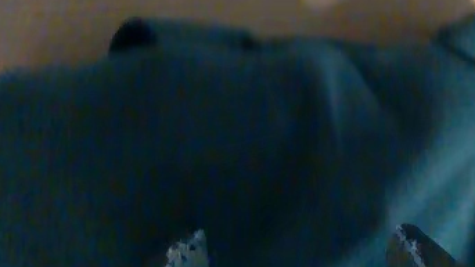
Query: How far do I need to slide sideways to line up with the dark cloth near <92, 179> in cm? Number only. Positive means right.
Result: -5.9
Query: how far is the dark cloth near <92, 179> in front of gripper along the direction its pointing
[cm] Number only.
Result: 3.3
